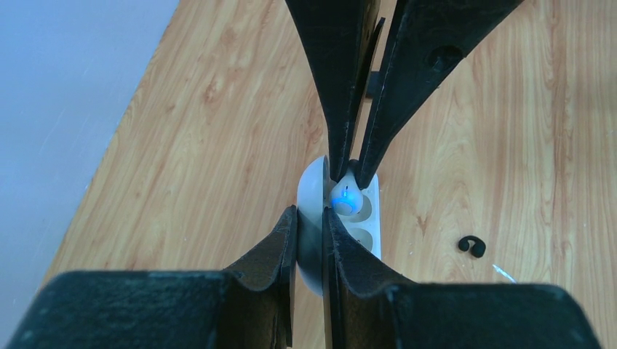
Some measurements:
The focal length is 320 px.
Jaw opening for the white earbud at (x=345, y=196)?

0.014 m wide.

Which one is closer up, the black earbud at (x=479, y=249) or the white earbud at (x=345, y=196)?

The white earbud, by the look of it.

